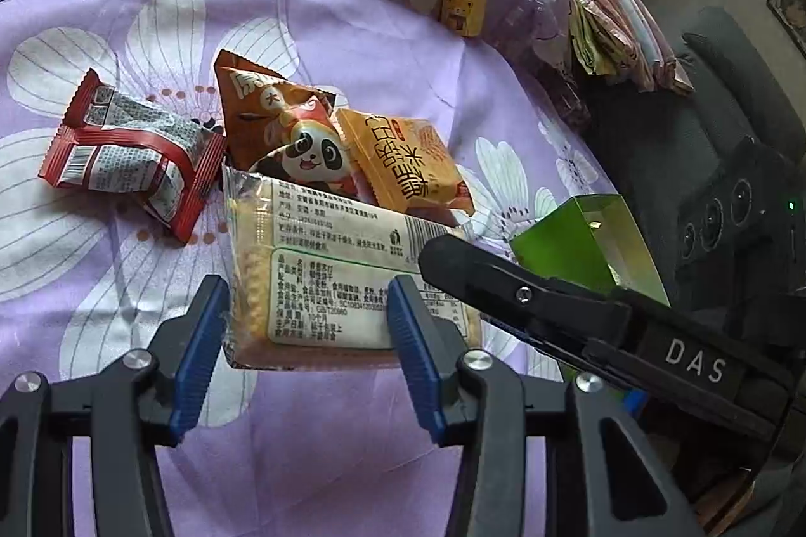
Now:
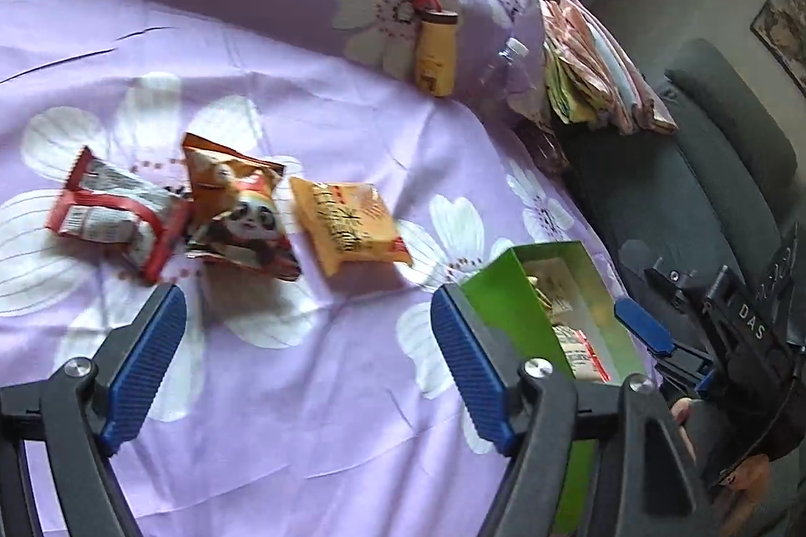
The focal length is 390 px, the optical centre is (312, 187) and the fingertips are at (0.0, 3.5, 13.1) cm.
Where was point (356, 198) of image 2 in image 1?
[415, 135]
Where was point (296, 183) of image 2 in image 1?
[348, 116]
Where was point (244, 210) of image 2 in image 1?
[305, 143]
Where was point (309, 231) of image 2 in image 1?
[365, 172]
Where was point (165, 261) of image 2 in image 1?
[198, 213]
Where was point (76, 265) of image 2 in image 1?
[81, 225]
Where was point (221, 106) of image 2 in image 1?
[251, 28]
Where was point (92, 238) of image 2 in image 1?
[103, 187]
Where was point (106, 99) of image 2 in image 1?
[114, 18]
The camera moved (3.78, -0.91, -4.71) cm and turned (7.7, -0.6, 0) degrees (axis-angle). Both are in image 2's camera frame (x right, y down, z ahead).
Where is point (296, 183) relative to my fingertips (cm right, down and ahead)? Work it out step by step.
In image 1: (348, 116)
Lens distortion: small
Without the rotation = (348, 116) rotated by (-7.7, 0.6, 0) degrees = (352, 169)
Disparity in x = 352 - 296 = 56 px
Pixels from centre = 352 - 312 = 40 px
Depth = (focal length * move right - pixels from centre * move ahead) / disparity = (390 * 3.78 - 40 * (-4.71)) / 56 = (1474.2 - (-188.4)) / 56 = 1662.6 / 56 = 29.7 cm
Right of the camera = (x - centre x) * depth / focal length = (296 - 312) * 29.7 / 390 = -1.2 cm
Down from the camera = (y - centre y) * depth / focal length = (183 - 187) * 29.7 / 390 = -0.3 cm
From the fingertips = (right, down, depth) - fingertips = (-1.2, -0.3, 29.7) - (0.0, 3.5, 13.1) = (-1.2, -3.8, 16.6) cm
Would the fingertips close on that exact spot? no
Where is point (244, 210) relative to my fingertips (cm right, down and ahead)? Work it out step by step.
In image 1: (305, 143)
Lens distortion: small
Without the rotation = (305, 143) rotated by (-7.7, 0.6, 0) degrees = (309, 196)
Disparity in x = 309 - 244 = 65 px
Pixels from centre = 309 - 312 = -3 px
Depth = (focal length * move right - pixels from centre * move ahead) / disparity = (390 * 3.78 - (-3) * (-4.71)) / 65 = (1474.2 - 14.13) / 65 = 1460.07 / 65 = 22.5 cm
Right of the camera = (x - centre x) * depth / focal length = (244 - 312) * 22.5 / 390 = -3.9 cm
Down from the camera = (y - centre y) * depth / focal length = (210 - 187) * 22.5 / 390 = 1.3 cm
From the fingertips = (right, down, depth) - fingertips = (-3.9, 1.3, 22.5) - (0.0, 3.5, 13.1) = (-3.9, -2.2, 9.4) cm
Would the fingertips close on that exact spot? no
